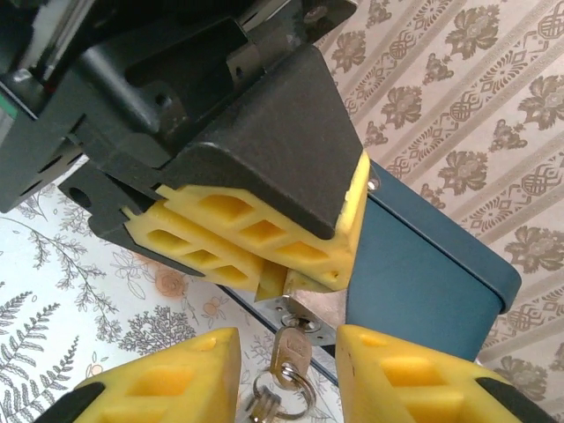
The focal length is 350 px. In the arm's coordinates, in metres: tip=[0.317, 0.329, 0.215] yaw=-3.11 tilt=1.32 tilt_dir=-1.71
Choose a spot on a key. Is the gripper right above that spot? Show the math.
Key: pixel (290, 352)
Spot straight below the gripper: (284, 345)
Offset right in the picture: about 0.002 m
Offset up in the picture: about -0.001 m
Picture right, in the arm's axes = (cos(yaw), sin(yaw)) = (cos(-3.11), sin(-3.11)) = (-1.000, -0.032)
Picture up, in the arm's axes = (-sin(yaw), cos(yaw)) = (0.032, -1.000)
Move = offset right * picture right + offset up * picture up = 0.002 * (-1.000, -0.032) + (-0.001) * (0.032, -1.000) = (-0.002, 0.001) m
Target = tip + move = (0.317, 0.329) + (-0.002, 0.001) = (0.315, 0.330) m
Distance to move = sqrt((-0.002)^2 + 0.001^2) = 0.002 m
Lined up (within 0.02 m)? 0.002 < 0.02, so yes
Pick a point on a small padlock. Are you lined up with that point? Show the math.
Small padlock: pixel (306, 324)
Spot straight below the gripper: (284, 345)
Offset right in the picture: about 0.006 m
Offset up in the picture: about 0.007 m
Picture right, in the arm's axes = (cos(yaw), sin(yaw)) = (cos(-3.11), sin(-3.11)) = (-1.000, -0.032)
Picture up, in the arm's axes = (-sin(yaw), cos(yaw)) = (0.032, -1.000)
Move = offset right * picture right + offset up * picture up = 0.006 * (-1.000, -0.032) + 0.007 * (0.032, -1.000) = (-0.006, -0.007) m
Target = tip + move = (0.317, 0.329) + (-0.006, -0.007) = (0.311, 0.322) m
Distance to move = sqrt((-0.006)^2 + (-0.007)^2) = 0.009 m
Lined up (within 0.02 m)? 0.009 < 0.02, so yes
